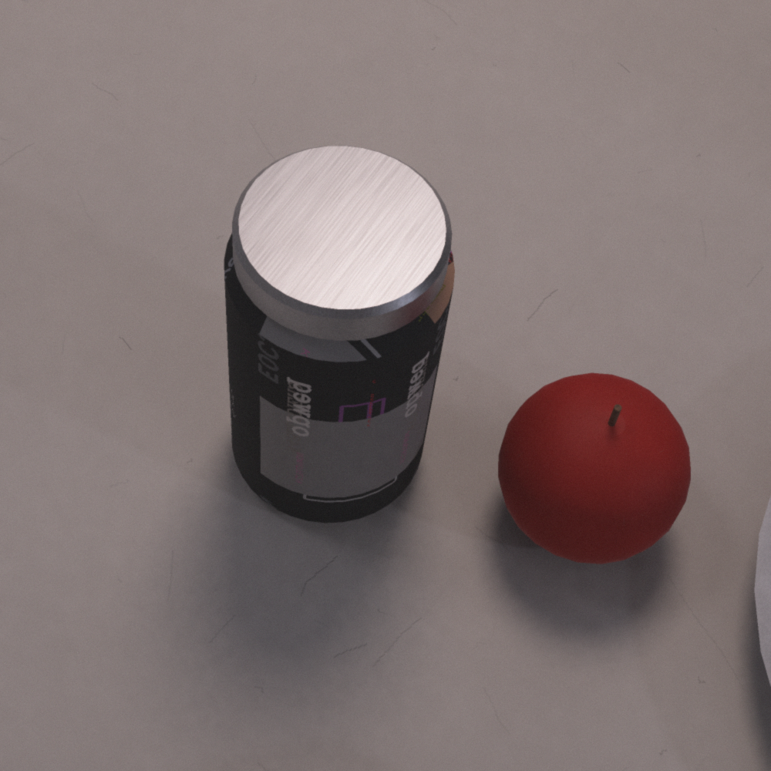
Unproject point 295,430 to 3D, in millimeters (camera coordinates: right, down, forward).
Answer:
(-29, 14, 451)

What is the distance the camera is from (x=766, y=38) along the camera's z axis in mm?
659

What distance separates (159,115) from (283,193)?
0.207 meters

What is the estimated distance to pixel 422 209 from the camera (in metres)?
0.421

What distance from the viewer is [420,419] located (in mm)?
474

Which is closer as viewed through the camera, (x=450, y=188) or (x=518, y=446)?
(x=518, y=446)

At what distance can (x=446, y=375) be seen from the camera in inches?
21.52

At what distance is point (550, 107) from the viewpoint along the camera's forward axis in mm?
626

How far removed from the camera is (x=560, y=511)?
0.467 meters

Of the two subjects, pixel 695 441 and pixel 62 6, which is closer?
pixel 695 441

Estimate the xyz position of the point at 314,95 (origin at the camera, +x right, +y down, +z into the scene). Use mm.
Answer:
(-31, -128, 620)

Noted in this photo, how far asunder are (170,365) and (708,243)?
230 millimetres

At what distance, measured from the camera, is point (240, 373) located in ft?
1.476

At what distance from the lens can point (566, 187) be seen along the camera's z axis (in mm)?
602

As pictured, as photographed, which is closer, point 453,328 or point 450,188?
point 453,328

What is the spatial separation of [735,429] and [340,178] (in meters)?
0.206

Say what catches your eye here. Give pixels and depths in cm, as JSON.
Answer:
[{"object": "jar", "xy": [334, 328], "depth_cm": 40.4}]

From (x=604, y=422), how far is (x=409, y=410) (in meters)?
0.066
